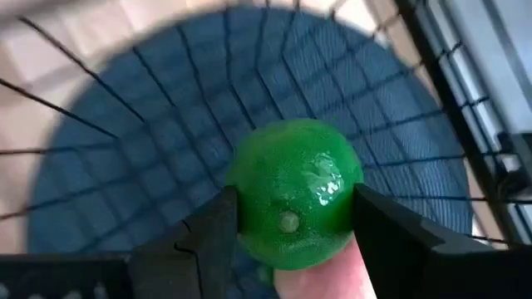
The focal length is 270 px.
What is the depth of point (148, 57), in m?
0.21
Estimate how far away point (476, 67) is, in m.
0.27
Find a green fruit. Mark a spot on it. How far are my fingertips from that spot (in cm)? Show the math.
Where the fingertips would meet: at (297, 195), depth ≈ 10.9 cm
Green fruit: at (296, 170), depth ≈ 9.0 cm
Ahead = object depth - fingertip depth = 9.0 - 10.9 = -1.9 cm
Right of the fingertips ≈ -0.2 cm
Down from the fingertips ≈ -1.1 cm
Total distance = sqrt(ahead^2 + right^2 + down^2) = sqrt((-1.9)^2 + (-0.2)^2 + (-1.1)^2) = 2.2 cm
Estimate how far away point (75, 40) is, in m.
0.20
